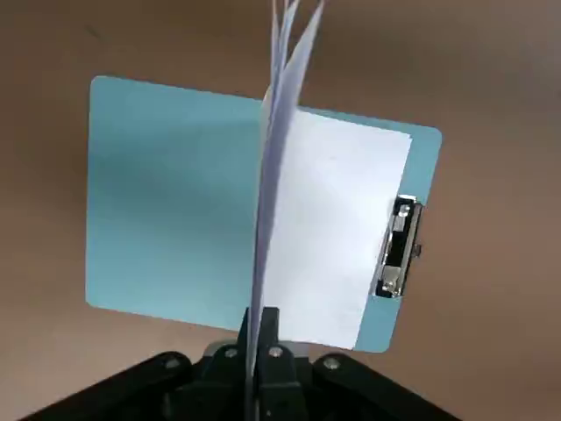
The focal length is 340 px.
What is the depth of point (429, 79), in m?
0.285
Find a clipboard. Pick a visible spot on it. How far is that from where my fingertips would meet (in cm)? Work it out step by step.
Where the fingertips would meet: at (264, 325), depth ≈ 15.6 cm
Clipboard: at (133, 113), depth ≈ 29.8 cm
Ahead = object depth − fingertip depth = 29.8 − 15.6 = 14.2 cm
Right of the fingertips ≈ -12.3 cm
Down from the fingertips ≈ -14.0 cm
Total distance = √(ahead² + right² + down²) = √(14.2² + (-12.3)² + (-14.0)²) = 23.4 cm
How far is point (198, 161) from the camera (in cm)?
30.6
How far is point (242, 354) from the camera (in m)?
0.112
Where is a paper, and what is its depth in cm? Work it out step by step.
Pixel: (342, 171)
Edge pixels: (305, 341), (352, 124)
Span in pixels = √((352 − 305)² + (341 − 124)²) = 222 px
True span ≈ 21.2 cm
Depth = focal length × true span / span in pixels = 340 × 21.2 / 222 = 32.5 cm
